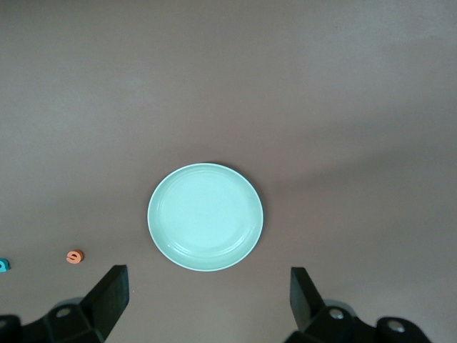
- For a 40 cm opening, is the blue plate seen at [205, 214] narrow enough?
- Yes.
